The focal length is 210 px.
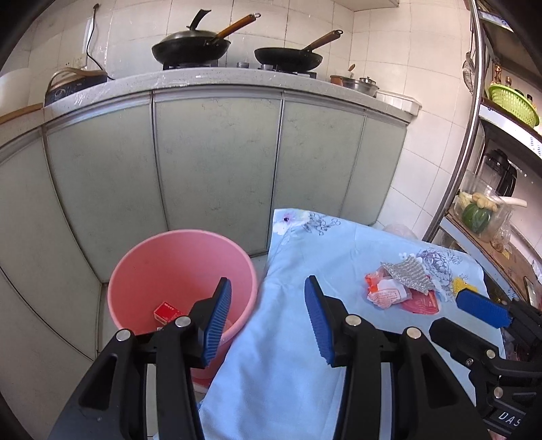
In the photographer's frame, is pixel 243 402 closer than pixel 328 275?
Yes

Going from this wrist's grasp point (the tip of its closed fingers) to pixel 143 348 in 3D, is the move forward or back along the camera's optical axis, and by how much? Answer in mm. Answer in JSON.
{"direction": "back", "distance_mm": 67}

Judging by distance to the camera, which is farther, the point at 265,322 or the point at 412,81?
the point at 412,81

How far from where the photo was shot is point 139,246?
0.30 metres

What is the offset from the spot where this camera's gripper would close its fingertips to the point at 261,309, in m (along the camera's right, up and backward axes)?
(-0.010, -0.065, -0.118)

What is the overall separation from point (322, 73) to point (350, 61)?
0.27 metres

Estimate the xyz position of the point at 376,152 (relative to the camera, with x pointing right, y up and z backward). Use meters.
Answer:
(0.515, 0.374, -0.867)

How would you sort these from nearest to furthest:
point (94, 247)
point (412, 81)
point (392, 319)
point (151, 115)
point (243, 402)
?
point (243, 402) < point (392, 319) < point (151, 115) < point (94, 247) < point (412, 81)

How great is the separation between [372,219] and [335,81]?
0.89 m

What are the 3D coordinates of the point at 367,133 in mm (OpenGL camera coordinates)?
(426, 422, -776)

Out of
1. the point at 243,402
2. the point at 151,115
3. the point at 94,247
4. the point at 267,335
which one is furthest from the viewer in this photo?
the point at 94,247

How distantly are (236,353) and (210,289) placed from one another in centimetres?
22.9

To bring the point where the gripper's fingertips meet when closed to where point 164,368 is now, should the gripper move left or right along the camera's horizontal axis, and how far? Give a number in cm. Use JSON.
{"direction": "left", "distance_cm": 3.4}

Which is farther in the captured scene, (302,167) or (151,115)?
(302,167)

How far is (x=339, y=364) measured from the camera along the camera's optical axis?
6.5 centimetres

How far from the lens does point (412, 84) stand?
2.329 ft

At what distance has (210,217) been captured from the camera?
0.72m

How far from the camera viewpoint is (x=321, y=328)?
0.08 metres

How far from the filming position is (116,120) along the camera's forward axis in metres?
0.39

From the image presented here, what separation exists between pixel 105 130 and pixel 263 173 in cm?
53.6

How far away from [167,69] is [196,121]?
314 mm

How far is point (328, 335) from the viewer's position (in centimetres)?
7.3

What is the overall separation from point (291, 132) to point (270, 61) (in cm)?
38.8

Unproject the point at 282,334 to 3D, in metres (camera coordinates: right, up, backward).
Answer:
(0.014, -0.124, -0.227)

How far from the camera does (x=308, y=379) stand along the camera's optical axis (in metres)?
0.18

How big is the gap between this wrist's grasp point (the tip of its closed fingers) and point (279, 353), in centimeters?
12.9

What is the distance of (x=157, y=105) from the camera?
429 mm
